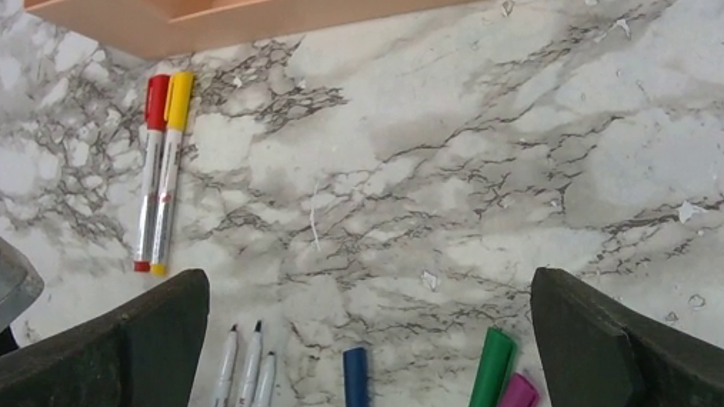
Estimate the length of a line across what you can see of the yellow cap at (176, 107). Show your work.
True span ≈ 4.0 cm
Opposite edges: (173, 129), (183, 71)
Span in pixels = √((183 - 173)² + (129 - 71)²) = 59 px
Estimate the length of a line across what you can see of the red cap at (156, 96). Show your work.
True span ≈ 3.8 cm
Opposite edges: (154, 128), (158, 76)
Span in pixels = √((158 - 154)² + (128 - 76)²) = 52 px
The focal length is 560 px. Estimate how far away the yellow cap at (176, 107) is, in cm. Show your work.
Distance from the camera = focal length × true span / span in pixels = 560 × 4.0 / 59 = 38.0 cm
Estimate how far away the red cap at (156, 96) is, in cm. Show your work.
Distance from the camera = focal length × true span / span in pixels = 560 × 3.8 / 52 = 40.9 cm
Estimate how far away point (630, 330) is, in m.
0.10
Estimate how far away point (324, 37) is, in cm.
34.1
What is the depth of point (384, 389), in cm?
29.1
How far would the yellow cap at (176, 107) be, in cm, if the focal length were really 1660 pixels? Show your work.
Distance from the camera = focal length × true span / span in pixels = 1660 × 4.0 / 59 = 112.5 cm
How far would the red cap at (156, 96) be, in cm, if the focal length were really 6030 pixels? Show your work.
Distance from the camera = focal length × true span / span in pixels = 6030 × 3.8 / 52 = 440.7 cm
